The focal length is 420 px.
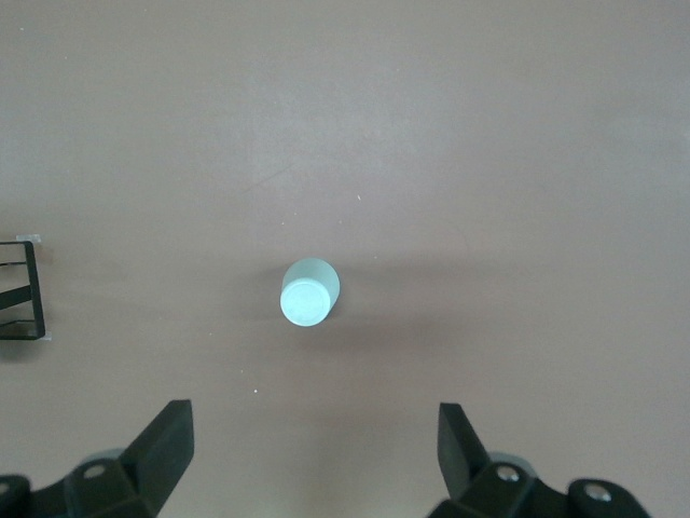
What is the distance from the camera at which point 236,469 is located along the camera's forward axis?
59.5 cm

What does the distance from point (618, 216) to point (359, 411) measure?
43.1cm

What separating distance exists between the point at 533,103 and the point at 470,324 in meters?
0.29

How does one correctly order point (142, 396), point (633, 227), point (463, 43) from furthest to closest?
point (142, 396) > point (633, 227) > point (463, 43)

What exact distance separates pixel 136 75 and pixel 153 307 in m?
0.29

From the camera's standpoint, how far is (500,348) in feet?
1.86

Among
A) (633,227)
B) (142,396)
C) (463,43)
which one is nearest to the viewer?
(463,43)

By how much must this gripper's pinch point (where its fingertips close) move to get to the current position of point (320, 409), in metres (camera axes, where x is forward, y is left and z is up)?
(0.417, 0.027, -0.148)

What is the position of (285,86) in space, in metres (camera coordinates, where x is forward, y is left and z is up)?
(0.510, 0.077, 0.213)

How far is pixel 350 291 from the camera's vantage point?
0.55 m

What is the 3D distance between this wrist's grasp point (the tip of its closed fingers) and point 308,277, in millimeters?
311

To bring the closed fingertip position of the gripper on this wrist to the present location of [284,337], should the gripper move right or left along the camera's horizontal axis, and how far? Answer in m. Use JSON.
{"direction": "left", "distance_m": 0.075}

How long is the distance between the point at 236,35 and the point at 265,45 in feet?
0.12

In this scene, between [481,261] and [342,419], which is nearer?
[481,261]

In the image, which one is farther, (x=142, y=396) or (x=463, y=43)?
(x=142, y=396)

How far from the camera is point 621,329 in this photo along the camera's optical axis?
0.56m

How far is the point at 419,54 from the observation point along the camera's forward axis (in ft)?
1.66

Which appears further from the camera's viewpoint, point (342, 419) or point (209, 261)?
point (342, 419)

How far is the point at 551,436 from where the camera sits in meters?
0.59

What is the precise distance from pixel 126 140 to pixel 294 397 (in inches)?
15.80

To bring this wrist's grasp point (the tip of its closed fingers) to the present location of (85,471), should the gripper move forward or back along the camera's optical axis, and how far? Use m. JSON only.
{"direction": "back", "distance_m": 0.053}

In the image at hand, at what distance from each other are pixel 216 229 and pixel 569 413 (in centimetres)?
54.8

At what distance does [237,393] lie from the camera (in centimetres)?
57.6

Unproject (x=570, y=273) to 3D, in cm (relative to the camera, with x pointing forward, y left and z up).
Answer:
(54.9, -29.6, -1.7)

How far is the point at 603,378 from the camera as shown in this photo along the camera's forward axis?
0.57 meters

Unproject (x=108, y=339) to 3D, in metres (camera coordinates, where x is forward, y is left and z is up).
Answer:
(0.563, 0.326, -0.107)

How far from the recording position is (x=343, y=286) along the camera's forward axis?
0.55 m
